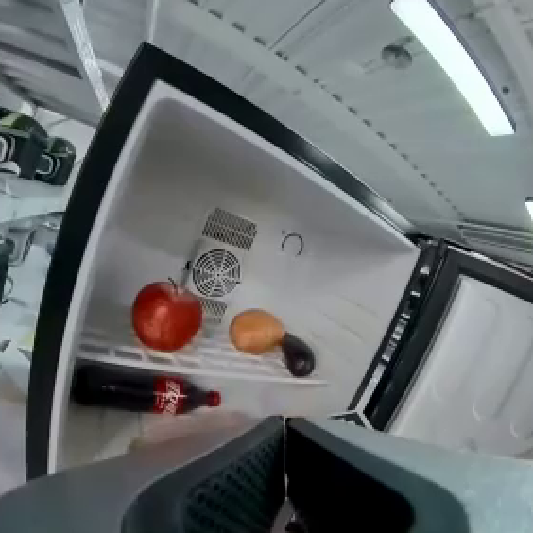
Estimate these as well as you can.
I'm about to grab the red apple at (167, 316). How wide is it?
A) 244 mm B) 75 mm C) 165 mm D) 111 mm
B
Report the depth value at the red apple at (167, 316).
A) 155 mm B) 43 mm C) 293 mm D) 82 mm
C
